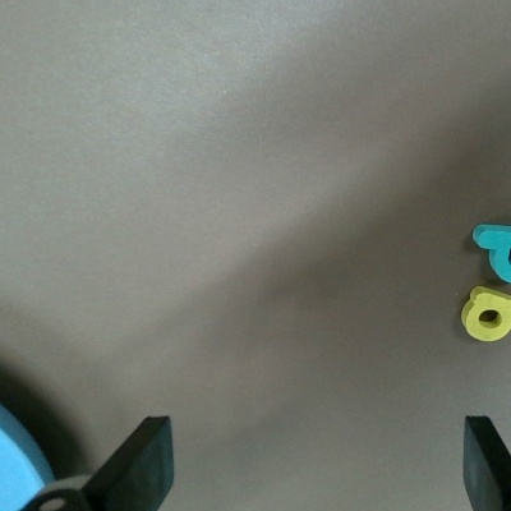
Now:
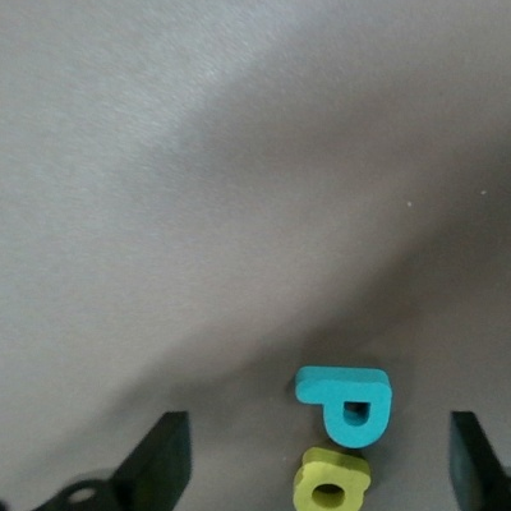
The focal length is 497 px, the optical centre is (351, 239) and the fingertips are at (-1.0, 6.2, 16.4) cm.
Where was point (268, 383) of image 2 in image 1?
[453, 236]
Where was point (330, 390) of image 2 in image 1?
[500, 239]
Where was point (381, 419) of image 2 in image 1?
out of view
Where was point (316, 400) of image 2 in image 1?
[490, 246]
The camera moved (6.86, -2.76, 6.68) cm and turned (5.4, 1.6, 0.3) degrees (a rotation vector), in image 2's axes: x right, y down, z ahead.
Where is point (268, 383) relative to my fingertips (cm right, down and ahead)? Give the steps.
Same point in image 1: (453, 236)
Lens distortion: small
Without the rotation = (453, 236) rotated by (-5.4, -1.6, -0.3) degrees = (439, 282)
Parallax in x = 439 - 268 = 171 px
Pixels from centre = 439 - 351 = 88 px
Depth = (focal length * move right - pixels from centre * move ahead) / parallax = (497 * 6.86 - 88 * 6.68) / 171 = (3409.42 - 587.84) / 171 = 2821.58 / 171 = 16.5 cm
Right of the camera = (x - centre x) * depth / focal length = (268 - 351) * 16.5 / 497 = -2.8 cm
Down from the camera = (y - centre y) * depth / focal length = (383 - 239) * 16.5 / 497 = 4.8 cm
From the fingertips = (right, down, depth) - fingertips = (-2.8, 4.8, 16.5) - (-1.0, 6.2, 16.4) = (-1.8, -1.4, 0.1) cm
Between the fingers? maybe
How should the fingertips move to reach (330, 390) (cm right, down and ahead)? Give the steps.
Same point in image 1: (500, 239)
Lens distortion: small
Without the rotation = (500, 239) rotated by (-5.4, -1.6, -0.3) degrees = (486, 285)
Parallax in x = 486 - 330 = 156 px
Pixels from centre = 486 - 351 = 135 px
Depth = (focal length * move right - pixels from centre * move ahead) / parallax = (497 * 6.86 - 135 * 6.68) / 156 = (3409.42 - 901.8) / 156 = 2507.62 / 156 = 16.1 cm
Right of the camera = (x - centre x) * depth / focal length = (330 - 351) * 16.1 / 497 = -0.7 cm
Down from the camera = (y - centre y) * depth / focal length = (390 - 239) * 16.1 / 497 = 4.9 cm
From the fingertips = (right, down, depth) - fingertips = (-0.7, 4.9, 16.1) - (-1.0, 6.2, 16.4) = (0.3, -1.3, -0.3) cm
Between the fingers? maybe
